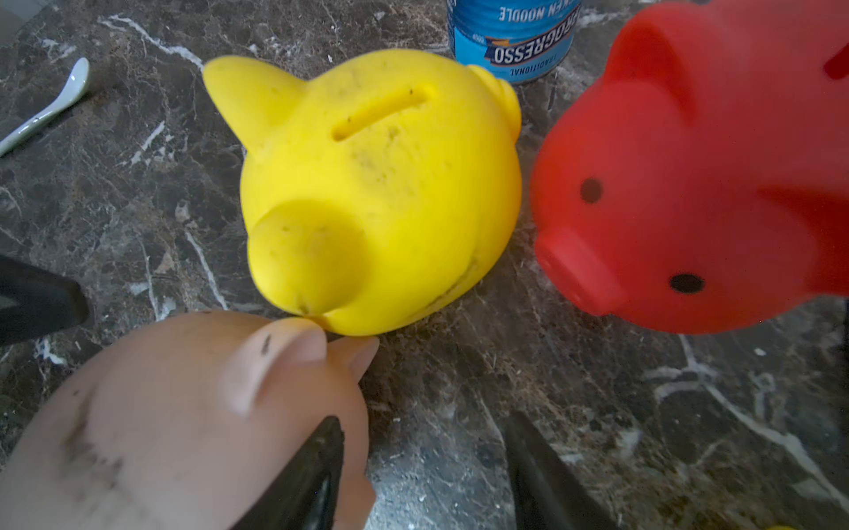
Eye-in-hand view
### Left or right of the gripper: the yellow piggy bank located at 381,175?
left

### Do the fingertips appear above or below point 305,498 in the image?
above

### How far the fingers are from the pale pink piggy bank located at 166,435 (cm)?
7.3

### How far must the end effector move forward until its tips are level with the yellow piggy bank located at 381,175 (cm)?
2.3

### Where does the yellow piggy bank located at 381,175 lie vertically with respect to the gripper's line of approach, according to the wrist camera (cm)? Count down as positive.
-7.1

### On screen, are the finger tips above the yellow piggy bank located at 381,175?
no

